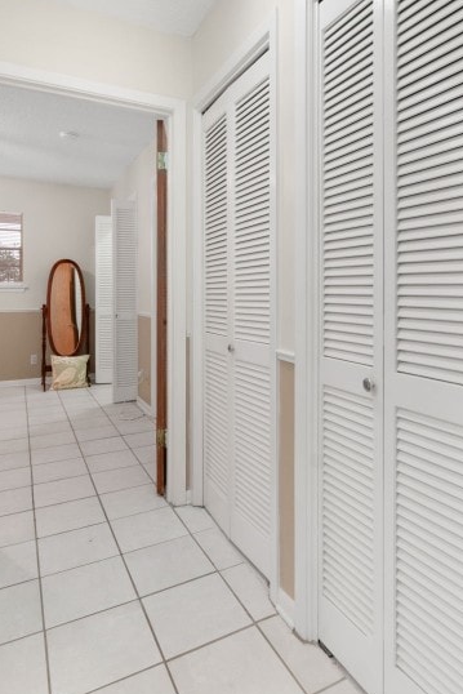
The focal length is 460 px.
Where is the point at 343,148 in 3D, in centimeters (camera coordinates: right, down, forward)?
(34, -60, 130)

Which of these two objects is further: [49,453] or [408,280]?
[49,453]

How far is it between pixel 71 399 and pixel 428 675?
4.54 metres

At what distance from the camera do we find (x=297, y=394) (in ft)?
5.05

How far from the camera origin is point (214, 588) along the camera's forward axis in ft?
6.23

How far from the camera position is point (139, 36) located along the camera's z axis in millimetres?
2295

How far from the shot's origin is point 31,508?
104 inches

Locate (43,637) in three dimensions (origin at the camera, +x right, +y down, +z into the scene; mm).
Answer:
(-623, 960, 1697)

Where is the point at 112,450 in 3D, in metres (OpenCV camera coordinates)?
(-0.85, 0.73, 3.49)

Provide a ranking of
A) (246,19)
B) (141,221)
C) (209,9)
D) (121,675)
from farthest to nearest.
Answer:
(141,221) > (209,9) > (246,19) > (121,675)

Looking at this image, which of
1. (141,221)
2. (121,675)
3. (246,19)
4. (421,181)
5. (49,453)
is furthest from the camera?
(141,221)

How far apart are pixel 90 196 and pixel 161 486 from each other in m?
4.62

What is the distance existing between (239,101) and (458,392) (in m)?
1.56

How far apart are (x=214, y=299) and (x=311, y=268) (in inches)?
36.1

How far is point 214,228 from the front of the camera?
2259 millimetres

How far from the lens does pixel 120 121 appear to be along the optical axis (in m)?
3.60

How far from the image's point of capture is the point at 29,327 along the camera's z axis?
5.92 metres

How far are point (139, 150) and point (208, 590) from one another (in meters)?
3.85

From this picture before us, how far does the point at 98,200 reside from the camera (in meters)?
6.11

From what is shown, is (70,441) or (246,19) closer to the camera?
(246,19)

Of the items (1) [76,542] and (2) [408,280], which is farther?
(1) [76,542]

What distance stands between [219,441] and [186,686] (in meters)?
1.00

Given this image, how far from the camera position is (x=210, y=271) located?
7.66ft
